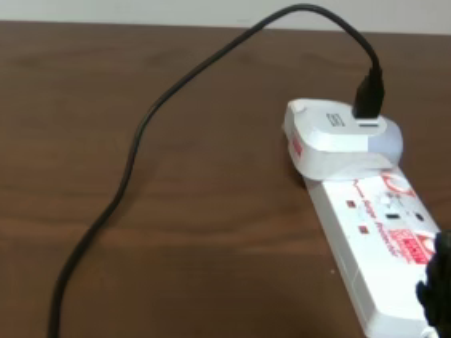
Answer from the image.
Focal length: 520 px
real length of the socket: 4 inches
